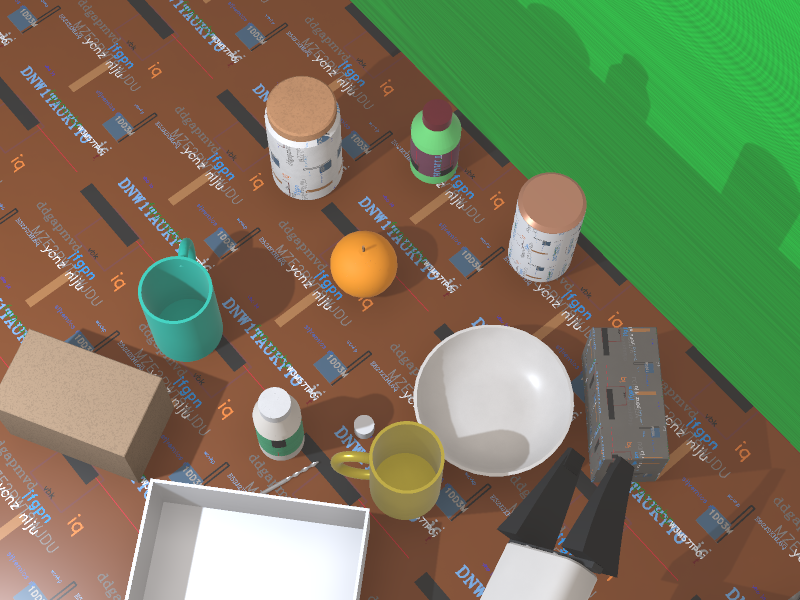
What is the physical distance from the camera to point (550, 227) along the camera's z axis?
4.420 feet

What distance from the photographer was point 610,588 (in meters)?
1.334

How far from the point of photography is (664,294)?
2016 mm

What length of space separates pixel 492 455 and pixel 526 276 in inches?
7.62

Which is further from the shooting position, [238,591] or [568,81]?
[568,81]

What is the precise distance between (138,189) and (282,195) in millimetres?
152

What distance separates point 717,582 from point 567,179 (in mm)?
408

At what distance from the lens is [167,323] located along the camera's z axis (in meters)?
1.327

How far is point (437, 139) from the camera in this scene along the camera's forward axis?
4.686 feet

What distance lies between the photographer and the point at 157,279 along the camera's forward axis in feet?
4.511

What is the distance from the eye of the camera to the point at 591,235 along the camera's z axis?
209.1cm

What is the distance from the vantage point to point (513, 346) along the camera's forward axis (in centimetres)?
140.7

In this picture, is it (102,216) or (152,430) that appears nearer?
(152,430)

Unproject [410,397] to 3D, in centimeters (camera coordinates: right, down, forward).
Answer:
(1.0, 9.7, 140.7)

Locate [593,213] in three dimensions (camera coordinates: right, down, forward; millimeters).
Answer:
(278, -124, 2038)

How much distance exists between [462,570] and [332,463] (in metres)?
0.161

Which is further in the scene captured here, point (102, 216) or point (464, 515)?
point (102, 216)
